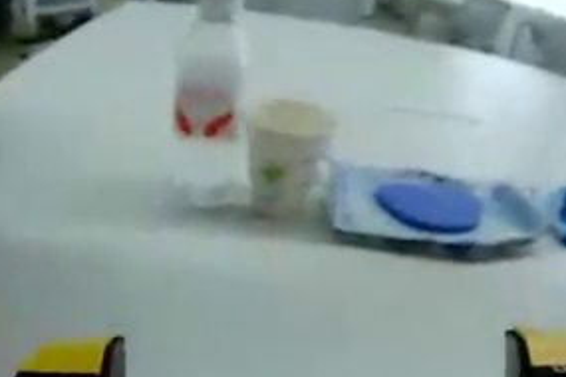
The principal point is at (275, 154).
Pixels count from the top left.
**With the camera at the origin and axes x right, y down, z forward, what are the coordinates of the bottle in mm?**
-65, -75, 286

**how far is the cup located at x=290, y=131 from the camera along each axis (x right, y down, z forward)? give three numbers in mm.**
-11, -22, 335

